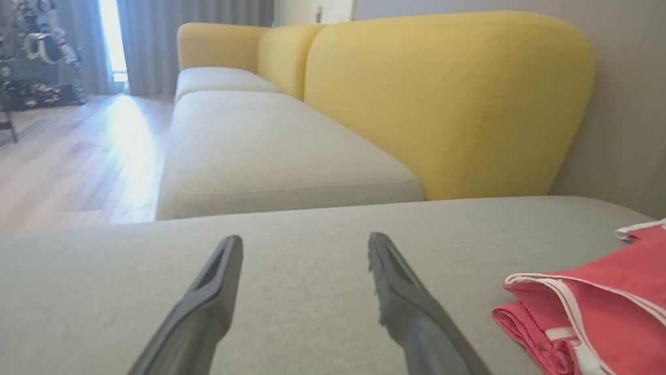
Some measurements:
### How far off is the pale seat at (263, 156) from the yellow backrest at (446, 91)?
16.6 inches.

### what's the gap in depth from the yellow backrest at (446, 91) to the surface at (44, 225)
8.7 inches.

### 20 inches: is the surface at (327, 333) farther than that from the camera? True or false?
False.

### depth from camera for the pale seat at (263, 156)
26.8 inches.

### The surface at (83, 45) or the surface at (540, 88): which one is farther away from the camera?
The surface at (83, 45).

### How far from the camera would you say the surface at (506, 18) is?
26.2 inches.

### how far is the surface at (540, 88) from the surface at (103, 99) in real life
135.8 inches.

